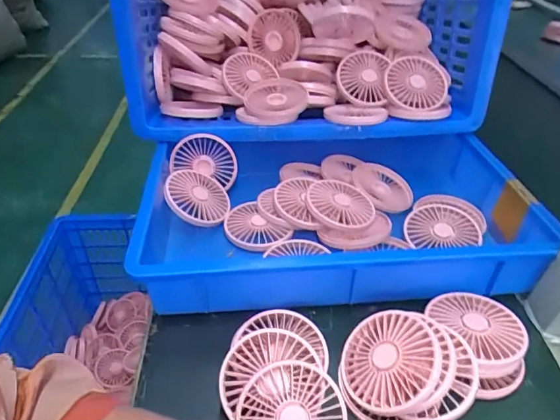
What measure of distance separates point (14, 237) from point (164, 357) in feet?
4.14

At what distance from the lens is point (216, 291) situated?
41.1 centimetres

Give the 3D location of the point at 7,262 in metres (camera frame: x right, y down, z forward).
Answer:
(-0.888, 0.173, 1.362)

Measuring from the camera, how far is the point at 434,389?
0.33m

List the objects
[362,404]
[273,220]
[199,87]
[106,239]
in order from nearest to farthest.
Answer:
[362,404] → [273,220] → [199,87] → [106,239]

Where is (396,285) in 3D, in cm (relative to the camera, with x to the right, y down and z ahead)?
(11.8, 7.6, 42.7)

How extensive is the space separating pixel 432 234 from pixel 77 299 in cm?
95.1

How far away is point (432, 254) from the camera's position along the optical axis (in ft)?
1.30

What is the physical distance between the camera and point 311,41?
0.61 m

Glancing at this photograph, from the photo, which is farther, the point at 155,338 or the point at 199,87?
the point at 199,87

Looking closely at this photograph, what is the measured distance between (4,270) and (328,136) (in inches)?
50.01

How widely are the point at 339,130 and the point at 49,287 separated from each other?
772 mm

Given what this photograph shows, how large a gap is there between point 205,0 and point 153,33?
0.11 metres

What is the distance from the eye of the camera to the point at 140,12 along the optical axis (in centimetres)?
56.3

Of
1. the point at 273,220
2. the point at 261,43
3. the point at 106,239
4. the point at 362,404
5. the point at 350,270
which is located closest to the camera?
the point at 362,404

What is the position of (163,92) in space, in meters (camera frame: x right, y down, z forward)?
(-0.172, -0.173, 0.618)

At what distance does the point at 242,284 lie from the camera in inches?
15.93

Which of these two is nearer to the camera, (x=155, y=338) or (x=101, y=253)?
(x=155, y=338)

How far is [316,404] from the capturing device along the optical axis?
33.7cm

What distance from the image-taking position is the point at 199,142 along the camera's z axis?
1.804ft

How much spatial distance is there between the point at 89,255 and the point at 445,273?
2.935ft

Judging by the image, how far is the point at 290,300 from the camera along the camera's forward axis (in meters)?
0.43

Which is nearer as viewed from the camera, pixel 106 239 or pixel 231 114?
pixel 231 114
